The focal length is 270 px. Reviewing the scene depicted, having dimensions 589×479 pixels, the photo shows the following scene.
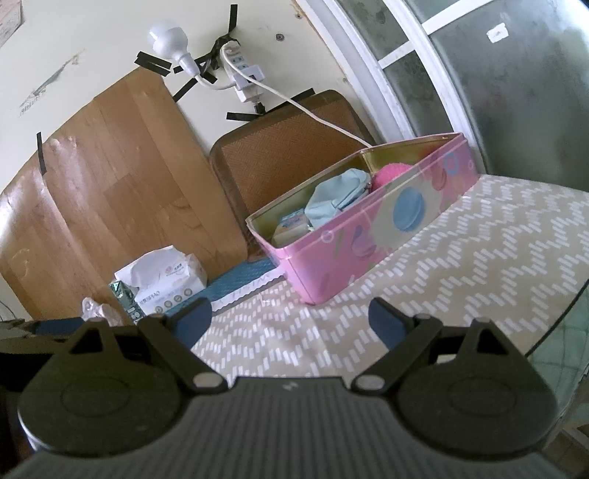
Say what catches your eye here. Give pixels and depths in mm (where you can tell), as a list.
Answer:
- small packet (291, 223): 445 mm
- pink cloth (390, 173)
- tissue pack (166, 280): 500 mm
- grey-blue pouch (331, 199)

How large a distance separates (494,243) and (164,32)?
624mm

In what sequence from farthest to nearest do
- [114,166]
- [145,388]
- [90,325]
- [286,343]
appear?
[114,166], [286,343], [90,325], [145,388]

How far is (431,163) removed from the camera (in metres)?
0.267

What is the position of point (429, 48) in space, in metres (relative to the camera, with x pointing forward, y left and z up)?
(0.320, -0.227, 0.302)

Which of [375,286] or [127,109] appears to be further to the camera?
[127,109]

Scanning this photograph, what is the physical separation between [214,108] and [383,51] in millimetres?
399

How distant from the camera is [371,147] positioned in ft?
1.687

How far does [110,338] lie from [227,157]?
0.534 metres

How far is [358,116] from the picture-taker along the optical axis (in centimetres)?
58.0

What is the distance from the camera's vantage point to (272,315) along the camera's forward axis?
281mm

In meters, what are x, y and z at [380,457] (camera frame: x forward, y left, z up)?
(0.033, -0.016, -0.037)

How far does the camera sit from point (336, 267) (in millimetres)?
257

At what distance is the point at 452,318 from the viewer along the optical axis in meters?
0.157

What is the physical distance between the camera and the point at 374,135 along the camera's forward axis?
24.64 inches

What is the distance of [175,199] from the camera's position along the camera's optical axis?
565 millimetres

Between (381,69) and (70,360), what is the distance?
0.682 m
